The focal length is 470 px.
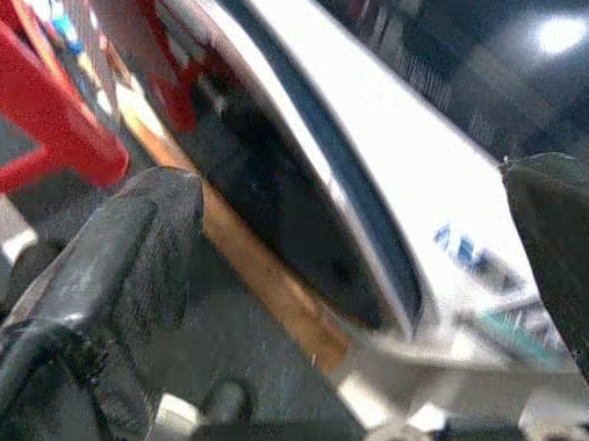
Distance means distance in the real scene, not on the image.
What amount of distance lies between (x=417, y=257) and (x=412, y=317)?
4.1 centimetres

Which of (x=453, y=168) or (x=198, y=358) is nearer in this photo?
(x=453, y=168)

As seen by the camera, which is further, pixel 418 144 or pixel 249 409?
pixel 249 409

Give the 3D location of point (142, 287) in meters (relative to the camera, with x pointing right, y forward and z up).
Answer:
(-0.021, 0.066, -0.009)

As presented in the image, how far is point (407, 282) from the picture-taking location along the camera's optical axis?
257 millimetres

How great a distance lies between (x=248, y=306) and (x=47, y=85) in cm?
37.4

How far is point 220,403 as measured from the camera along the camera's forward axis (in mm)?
622

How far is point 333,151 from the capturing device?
21.6 centimetres

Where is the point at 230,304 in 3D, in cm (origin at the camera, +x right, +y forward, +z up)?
(-9.0, 67.9, -11.9)

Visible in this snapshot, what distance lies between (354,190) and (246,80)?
2.92 inches

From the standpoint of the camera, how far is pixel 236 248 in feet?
2.45

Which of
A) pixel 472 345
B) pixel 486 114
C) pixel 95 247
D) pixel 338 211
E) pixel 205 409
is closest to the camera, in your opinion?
pixel 95 247

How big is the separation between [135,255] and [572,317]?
0.07 m

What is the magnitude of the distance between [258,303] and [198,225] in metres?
0.61

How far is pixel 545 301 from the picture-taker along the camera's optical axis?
90 mm

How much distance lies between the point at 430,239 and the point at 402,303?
0.04 m

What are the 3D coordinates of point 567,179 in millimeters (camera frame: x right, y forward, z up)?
(47, 78, 7)

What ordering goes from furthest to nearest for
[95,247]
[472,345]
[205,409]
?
[205,409] → [472,345] → [95,247]

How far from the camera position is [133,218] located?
0.236 ft

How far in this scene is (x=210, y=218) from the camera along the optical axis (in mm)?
758

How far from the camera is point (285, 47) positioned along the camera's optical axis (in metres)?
0.22

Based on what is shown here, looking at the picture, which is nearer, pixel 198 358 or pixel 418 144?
pixel 418 144

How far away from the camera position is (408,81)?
0.622 ft
